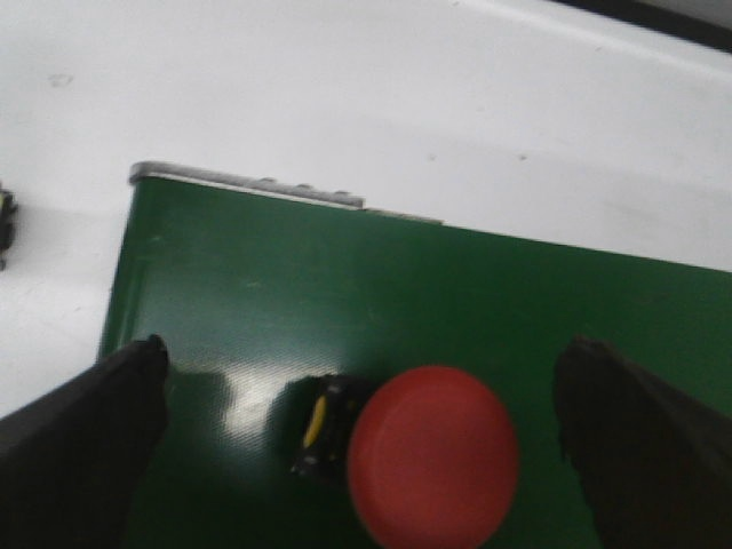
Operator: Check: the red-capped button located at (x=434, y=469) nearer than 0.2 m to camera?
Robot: yes
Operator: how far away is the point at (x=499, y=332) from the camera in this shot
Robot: ~0.208 m
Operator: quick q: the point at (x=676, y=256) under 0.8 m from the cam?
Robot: yes
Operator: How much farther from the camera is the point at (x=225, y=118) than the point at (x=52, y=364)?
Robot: ~0.044 m
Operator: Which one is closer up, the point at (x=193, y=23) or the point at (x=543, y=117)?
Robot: the point at (x=193, y=23)
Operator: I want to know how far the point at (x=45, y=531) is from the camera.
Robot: ~0.072 m
